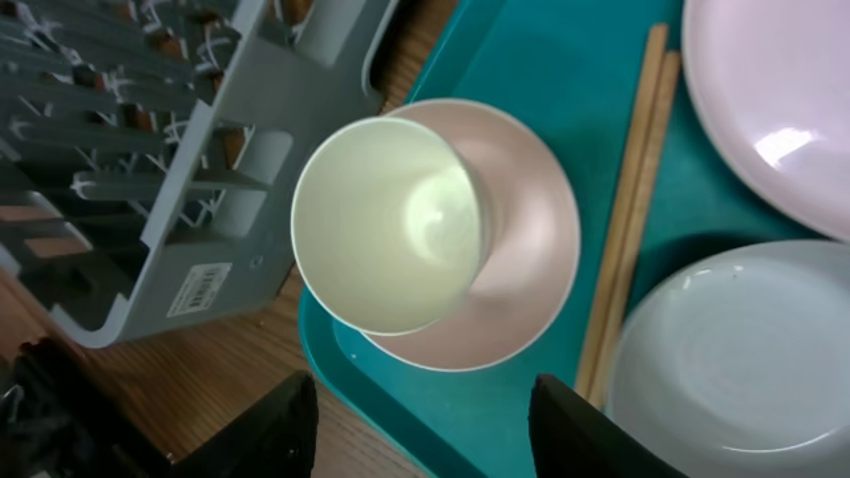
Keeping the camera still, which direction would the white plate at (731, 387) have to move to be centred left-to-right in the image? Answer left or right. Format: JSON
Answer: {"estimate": "left"}
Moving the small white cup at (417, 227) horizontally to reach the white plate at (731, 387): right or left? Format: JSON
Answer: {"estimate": "right"}
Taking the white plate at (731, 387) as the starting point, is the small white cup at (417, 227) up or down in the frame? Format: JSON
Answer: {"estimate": "up"}
